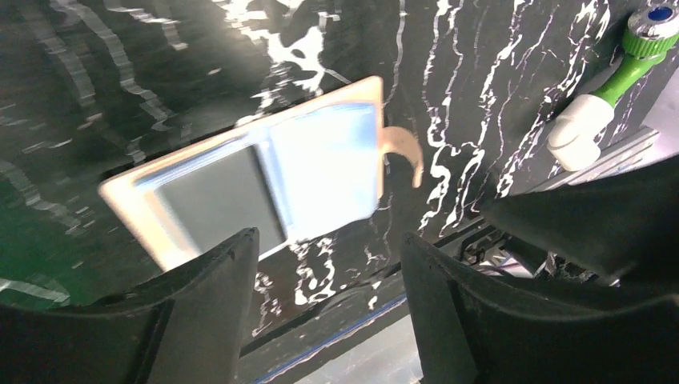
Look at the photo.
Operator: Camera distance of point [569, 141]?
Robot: Around 32.6 cm
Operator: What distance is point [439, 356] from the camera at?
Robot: Around 9.6 cm
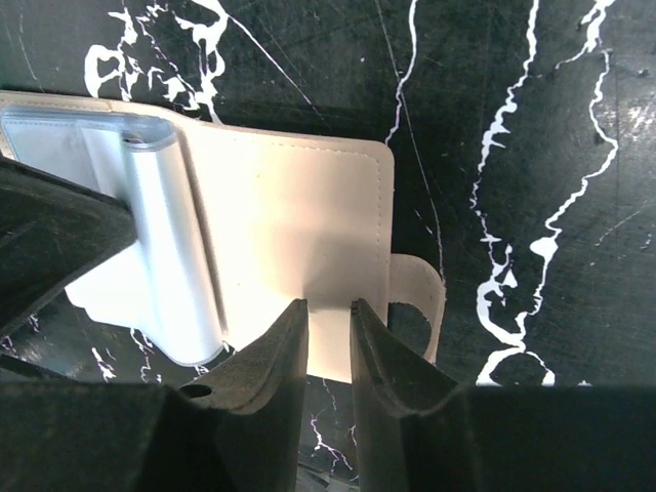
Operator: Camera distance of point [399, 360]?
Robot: Around 9.2 cm
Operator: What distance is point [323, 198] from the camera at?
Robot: Around 14.0 cm
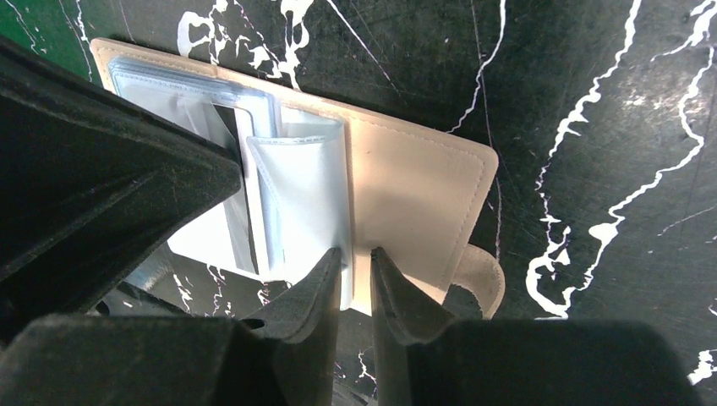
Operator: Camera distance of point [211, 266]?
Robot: Around 22.0 cm
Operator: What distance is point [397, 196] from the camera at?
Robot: Around 12.8 cm
